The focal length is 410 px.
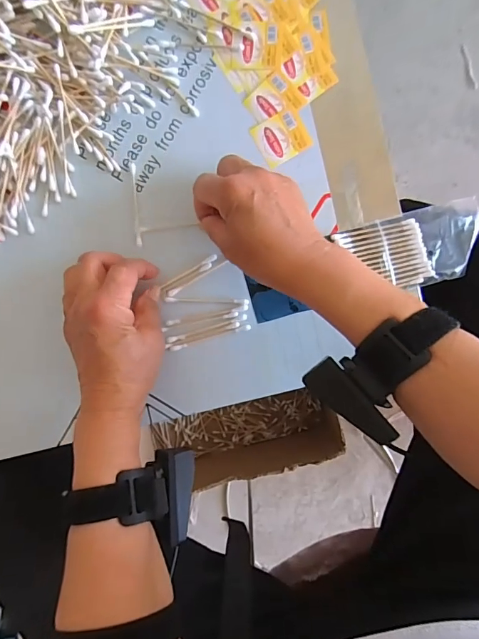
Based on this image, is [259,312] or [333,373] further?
[259,312]

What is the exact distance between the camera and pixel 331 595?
374 millimetres

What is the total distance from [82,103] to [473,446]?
1.274ft

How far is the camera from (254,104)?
35.8 cm

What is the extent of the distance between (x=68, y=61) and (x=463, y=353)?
0.37m

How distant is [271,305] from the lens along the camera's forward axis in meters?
0.37

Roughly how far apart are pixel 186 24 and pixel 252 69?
0.226 feet

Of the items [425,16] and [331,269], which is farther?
[425,16]

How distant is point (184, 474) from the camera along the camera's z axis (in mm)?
327

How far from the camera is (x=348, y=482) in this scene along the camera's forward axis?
813 mm

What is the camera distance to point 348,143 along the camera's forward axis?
0.35 meters

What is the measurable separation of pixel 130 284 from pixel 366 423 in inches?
7.81

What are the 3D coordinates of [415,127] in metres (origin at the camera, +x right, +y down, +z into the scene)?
(0.346, -0.377, 0.806)

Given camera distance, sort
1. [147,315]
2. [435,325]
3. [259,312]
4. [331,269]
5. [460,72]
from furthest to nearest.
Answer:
1. [460,72]
2. [259,312]
3. [147,315]
4. [331,269]
5. [435,325]

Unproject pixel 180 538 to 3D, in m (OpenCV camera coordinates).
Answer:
(-0.045, 0.168, 0.316)

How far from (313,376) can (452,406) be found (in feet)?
0.30

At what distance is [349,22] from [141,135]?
20.3 centimetres

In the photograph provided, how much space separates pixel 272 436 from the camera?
807 mm

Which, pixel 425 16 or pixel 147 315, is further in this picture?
pixel 425 16

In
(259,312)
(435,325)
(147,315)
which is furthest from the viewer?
(259,312)

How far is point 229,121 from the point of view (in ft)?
1.18

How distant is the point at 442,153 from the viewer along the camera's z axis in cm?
81.2

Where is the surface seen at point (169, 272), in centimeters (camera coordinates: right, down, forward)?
(-6.2, -4.2, 36.2)
